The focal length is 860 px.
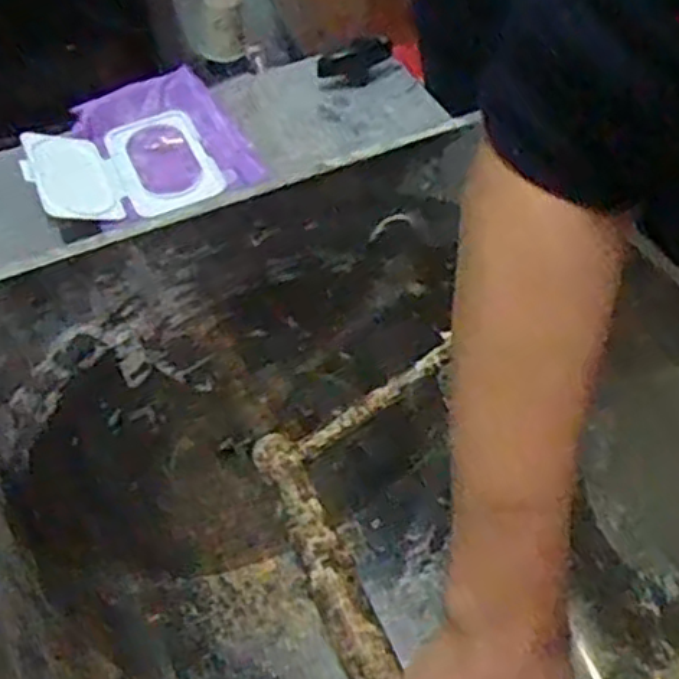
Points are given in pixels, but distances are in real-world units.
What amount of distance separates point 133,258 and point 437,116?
0.261 m

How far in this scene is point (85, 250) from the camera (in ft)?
1.491

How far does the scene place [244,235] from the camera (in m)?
0.495

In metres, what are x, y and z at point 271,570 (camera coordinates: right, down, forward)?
(-0.062, 0.208, 0.785)

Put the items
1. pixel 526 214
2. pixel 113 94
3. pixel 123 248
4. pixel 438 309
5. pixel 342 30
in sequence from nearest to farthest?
pixel 526 214 < pixel 123 248 < pixel 113 94 < pixel 438 309 < pixel 342 30

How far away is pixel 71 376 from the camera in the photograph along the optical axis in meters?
0.514

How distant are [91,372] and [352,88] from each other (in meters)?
0.278

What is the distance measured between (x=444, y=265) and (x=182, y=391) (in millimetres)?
203

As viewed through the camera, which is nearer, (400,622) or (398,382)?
(398,382)

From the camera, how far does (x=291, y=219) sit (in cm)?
50.4

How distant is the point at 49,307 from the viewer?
0.471m

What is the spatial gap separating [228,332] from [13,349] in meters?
0.134

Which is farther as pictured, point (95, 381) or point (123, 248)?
point (95, 381)

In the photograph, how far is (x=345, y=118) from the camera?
0.612 meters

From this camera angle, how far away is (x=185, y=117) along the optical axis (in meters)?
0.587

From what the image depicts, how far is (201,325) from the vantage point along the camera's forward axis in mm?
536

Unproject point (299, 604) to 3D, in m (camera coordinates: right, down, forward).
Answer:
(-0.036, 0.234, 0.770)

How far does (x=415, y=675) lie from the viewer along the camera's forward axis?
42.5cm

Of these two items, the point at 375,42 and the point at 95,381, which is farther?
the point at 375,42

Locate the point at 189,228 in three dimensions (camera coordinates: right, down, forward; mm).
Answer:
(-83, -62, 473)

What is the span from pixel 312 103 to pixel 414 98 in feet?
0.245

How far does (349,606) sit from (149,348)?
8.40 inches

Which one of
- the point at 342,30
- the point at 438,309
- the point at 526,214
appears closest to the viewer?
the point at 526,214
